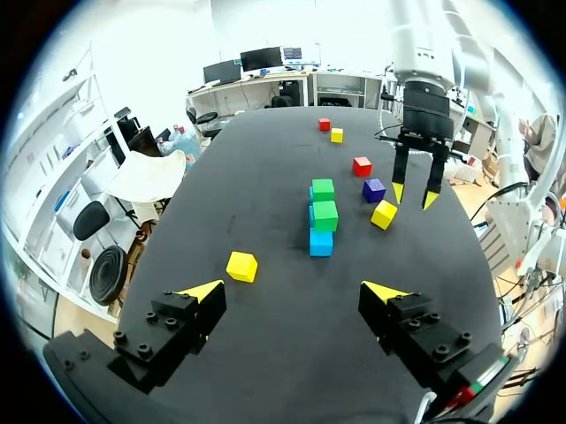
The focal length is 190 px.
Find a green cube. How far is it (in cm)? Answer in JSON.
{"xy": [325, 214], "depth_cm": 23.8}
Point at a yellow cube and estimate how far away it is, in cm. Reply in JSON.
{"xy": [384, 214], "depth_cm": 26.6}
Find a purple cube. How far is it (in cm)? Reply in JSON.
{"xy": [374, 190], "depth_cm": 30.1}
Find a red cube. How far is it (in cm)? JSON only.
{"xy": [363, 165], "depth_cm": 35.1}
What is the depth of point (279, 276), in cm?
24.9
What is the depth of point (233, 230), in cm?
30.6
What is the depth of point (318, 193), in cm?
26.6
